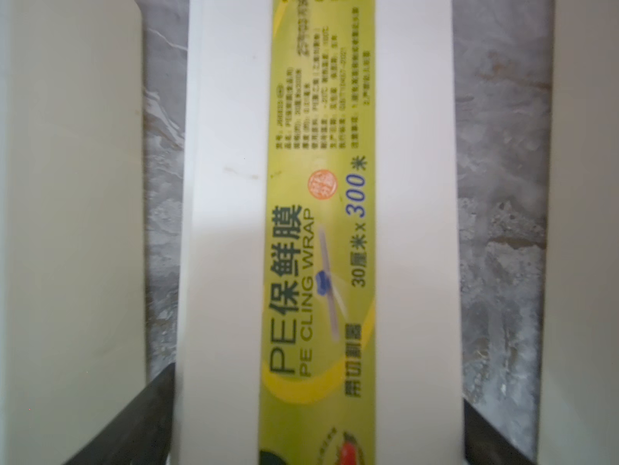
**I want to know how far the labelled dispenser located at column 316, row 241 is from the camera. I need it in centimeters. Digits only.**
7.1

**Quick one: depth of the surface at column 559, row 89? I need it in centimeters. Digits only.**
13.1

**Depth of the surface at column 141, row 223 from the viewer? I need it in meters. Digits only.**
0.137

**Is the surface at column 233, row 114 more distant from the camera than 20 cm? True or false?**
false

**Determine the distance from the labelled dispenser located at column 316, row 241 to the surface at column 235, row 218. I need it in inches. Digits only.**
0.9

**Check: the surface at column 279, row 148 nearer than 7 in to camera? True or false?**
true

